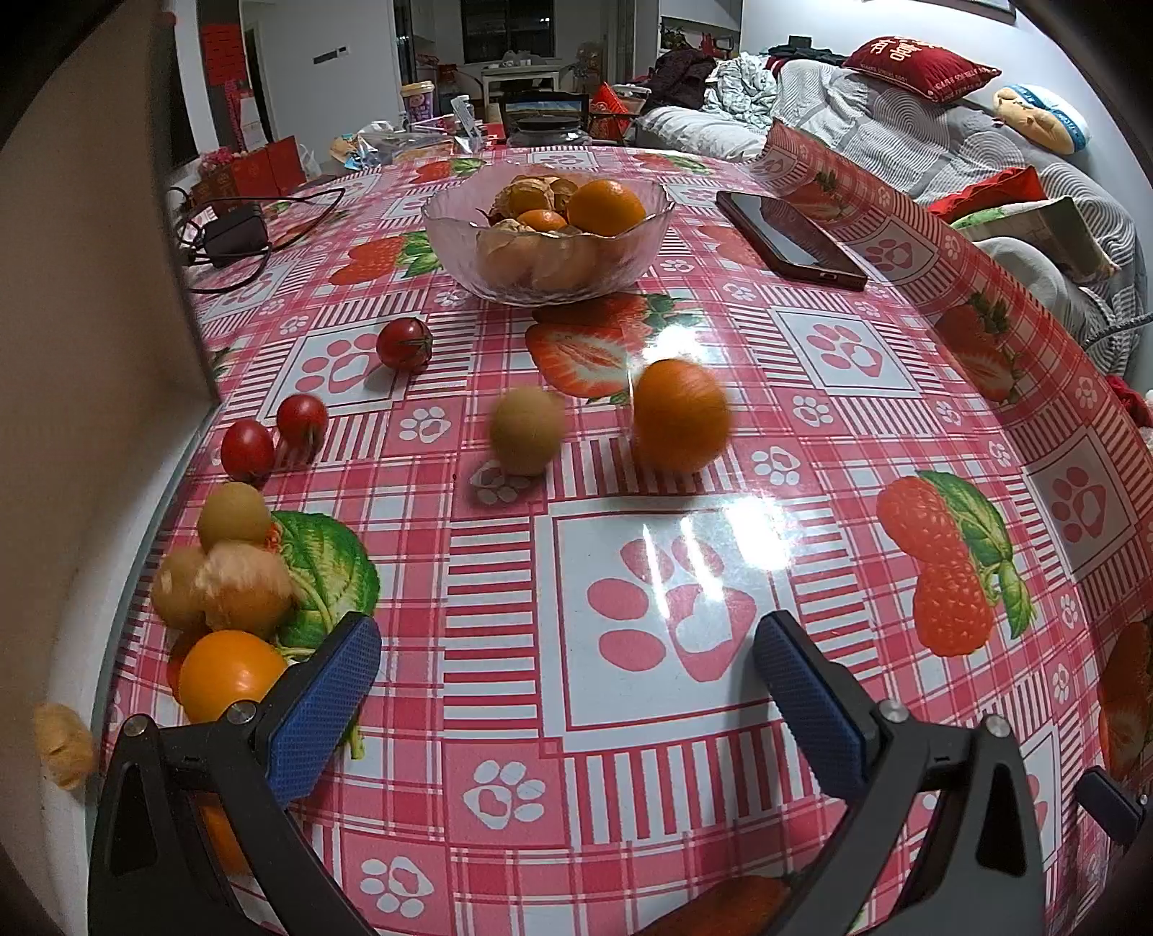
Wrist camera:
To grasp the orange fruit at (x=678, y=401), the gripper must open about 29mm.
The picture puts the small red fruit at (x=246, y=450) at a depth of 132mm.
The orange fruit at (x=678, y=401) appears at a camera distance of 120mm.
distance from the black phone at (x=794, y=248) to the orange fruit at (x=678, y=401) is roughly 228mm
